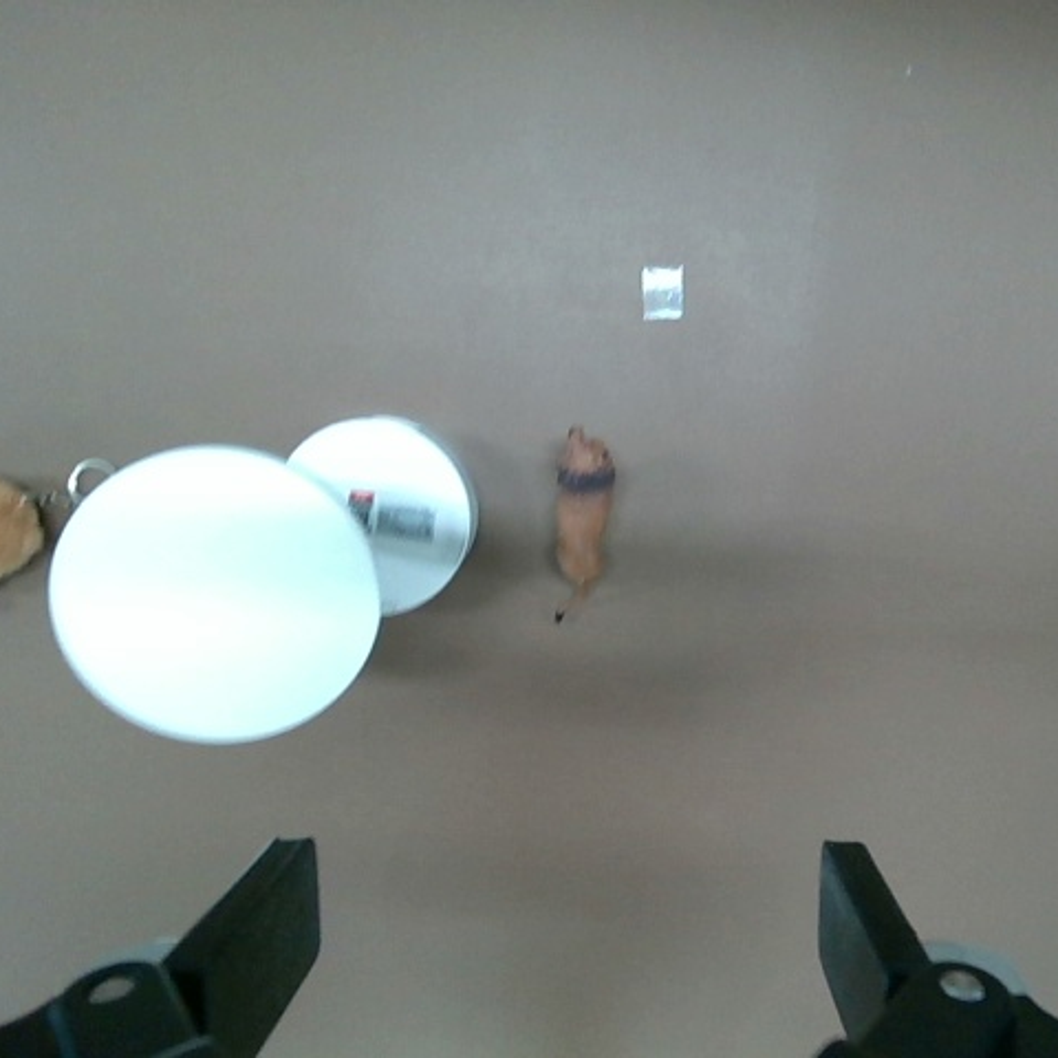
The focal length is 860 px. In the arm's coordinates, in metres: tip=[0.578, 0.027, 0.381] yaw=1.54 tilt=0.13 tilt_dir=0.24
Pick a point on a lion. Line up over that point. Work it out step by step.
Lion: pixel (585, 501)
Going straight down, the gripper lands at: (587, 526)
Offset right in the picture ≈ -0.001 m
Offset up in the picture ≈ 0.015 m
Picture right, in the arm's axes = (cos(yaw), sin(yaw)) = (cos(1.54), sin(1.54)) = (0.031, 1.000)
Picture up, in the arm's axes = (-sin(yaw), cos(yaw)) = (-1.000, 0.031)
Move = offset right × picture right + offset up × picture up = -0.001 × (0.031, 1.000) + 0.015 × (-1.000, 0.031) = (-0.015, -0.001) m
New position = tip + move = (0.578, 0.027) + (-0.015, -0.001) = (0.563, 0.026) m
Distance to move = √((-0.015)² + (-0.001)²) = 0.015 m
Lined up to begin with (within 0.02 m)? 0.015 < 0.02, so yes
